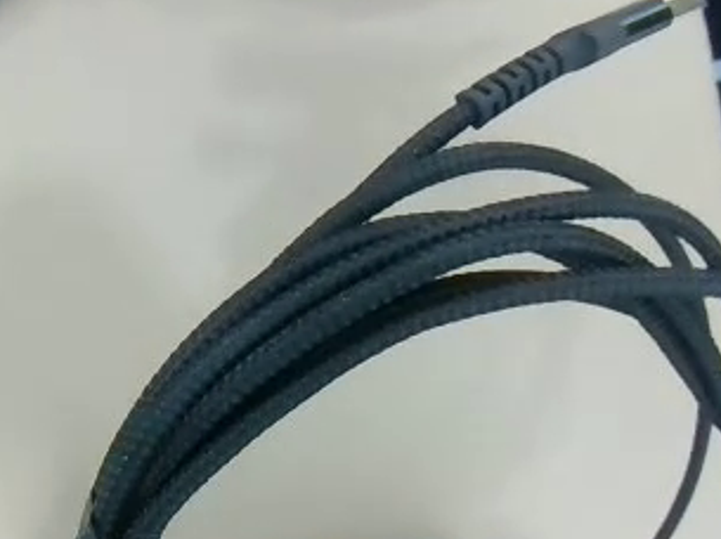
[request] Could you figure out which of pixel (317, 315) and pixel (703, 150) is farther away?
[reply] pixel (703, 150)
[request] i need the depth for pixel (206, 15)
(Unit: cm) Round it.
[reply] around 33 cm
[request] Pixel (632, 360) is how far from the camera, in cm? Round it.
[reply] around 38 cm
